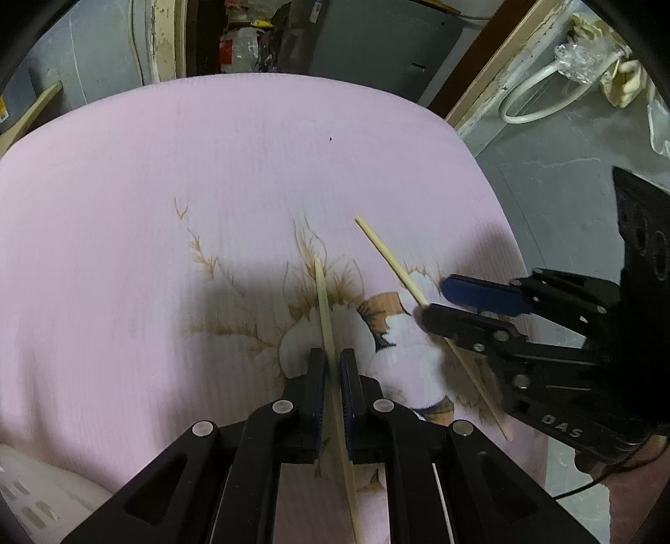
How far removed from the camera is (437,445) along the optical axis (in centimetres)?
6.3

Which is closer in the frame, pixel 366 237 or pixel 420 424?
pixel 420 424

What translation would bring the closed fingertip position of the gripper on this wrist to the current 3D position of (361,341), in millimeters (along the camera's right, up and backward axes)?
(16, 9, -2)

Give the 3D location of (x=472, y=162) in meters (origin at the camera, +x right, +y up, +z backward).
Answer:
(0.144, 0.132, -0.209)

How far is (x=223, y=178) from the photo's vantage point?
5.29 inches

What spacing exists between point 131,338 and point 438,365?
17.1cm

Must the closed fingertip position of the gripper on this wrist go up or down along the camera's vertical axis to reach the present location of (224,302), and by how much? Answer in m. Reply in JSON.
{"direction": "up", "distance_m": 0.030}

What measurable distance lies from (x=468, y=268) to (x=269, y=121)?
17.7 cm

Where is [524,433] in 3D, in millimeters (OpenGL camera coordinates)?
(158, -115, -142)

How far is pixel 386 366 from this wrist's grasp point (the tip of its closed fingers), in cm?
3.0

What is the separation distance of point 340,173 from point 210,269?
10.2cm

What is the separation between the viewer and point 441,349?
144mm

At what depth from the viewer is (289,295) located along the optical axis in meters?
0.130

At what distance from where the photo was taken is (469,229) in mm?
179

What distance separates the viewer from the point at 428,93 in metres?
0.755

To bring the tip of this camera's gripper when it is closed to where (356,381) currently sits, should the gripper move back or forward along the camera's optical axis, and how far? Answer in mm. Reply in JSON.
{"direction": "back", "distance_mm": 35}

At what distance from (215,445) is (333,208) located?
0.137m

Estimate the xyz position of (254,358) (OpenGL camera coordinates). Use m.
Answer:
(-0.036, -0.031, -0.116)

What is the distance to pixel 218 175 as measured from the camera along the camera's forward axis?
133 mm

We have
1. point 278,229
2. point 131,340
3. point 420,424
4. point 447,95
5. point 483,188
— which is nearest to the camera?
point 420,424

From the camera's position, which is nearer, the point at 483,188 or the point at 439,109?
the point at 483,188

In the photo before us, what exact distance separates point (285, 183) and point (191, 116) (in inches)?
3.51

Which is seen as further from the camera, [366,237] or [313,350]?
[366,237]

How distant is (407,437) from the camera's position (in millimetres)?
64

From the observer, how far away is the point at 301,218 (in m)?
0.144

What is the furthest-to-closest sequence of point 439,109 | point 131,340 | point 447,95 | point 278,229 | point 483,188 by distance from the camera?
point 439,109 → point 447,95 → point 483,188 → point 278,229 → point 131,340

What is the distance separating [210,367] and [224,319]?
2.4 cm
